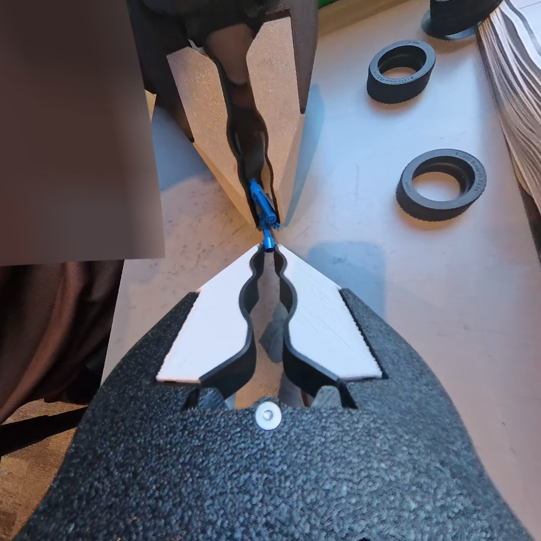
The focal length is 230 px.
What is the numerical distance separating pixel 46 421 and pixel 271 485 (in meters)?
0.56

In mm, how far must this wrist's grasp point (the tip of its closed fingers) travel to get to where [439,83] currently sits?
174

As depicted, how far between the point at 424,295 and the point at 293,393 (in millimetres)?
96

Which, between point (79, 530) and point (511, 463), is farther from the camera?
point (511, 463)

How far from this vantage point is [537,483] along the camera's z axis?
3.90 inches

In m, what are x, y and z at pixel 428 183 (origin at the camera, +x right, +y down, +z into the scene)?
(0.103, -0.056, 0.147)

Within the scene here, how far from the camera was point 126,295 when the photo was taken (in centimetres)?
19.2

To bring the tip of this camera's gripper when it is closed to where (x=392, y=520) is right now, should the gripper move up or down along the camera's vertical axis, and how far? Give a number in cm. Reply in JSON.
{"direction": "down", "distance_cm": 5.6}

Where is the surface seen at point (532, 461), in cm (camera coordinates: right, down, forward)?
(11.7, 8.6, 10.1)

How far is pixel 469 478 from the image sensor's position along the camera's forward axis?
0.05m

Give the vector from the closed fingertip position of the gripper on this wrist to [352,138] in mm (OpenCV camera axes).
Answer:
(63, -87, 20)

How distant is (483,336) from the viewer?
11.8 centimetres

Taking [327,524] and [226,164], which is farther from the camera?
[226,164]

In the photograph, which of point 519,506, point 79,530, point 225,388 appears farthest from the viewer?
point 519,506

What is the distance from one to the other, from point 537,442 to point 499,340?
0.04 metres

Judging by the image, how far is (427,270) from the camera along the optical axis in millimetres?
134

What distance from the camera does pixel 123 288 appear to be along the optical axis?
0.20 metres

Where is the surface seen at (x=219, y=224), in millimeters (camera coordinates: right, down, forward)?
(-42, -38, 186)

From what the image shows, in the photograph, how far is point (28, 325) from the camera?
180mm

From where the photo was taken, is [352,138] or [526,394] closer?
[526,394]

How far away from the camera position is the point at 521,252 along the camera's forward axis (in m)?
0.12

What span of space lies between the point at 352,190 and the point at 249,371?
0.463 ft

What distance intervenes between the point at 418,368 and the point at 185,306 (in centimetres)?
8.1

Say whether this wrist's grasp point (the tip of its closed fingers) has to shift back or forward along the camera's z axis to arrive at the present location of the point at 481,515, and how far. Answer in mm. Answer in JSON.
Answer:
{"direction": "back", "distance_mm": 114}

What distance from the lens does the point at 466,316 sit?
123 millimetres

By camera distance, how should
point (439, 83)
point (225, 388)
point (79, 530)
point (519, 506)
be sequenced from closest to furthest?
point (79, 530) < point (225, 388) < point (519, 506) < point (439, 83)

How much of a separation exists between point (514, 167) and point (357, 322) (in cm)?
15.1
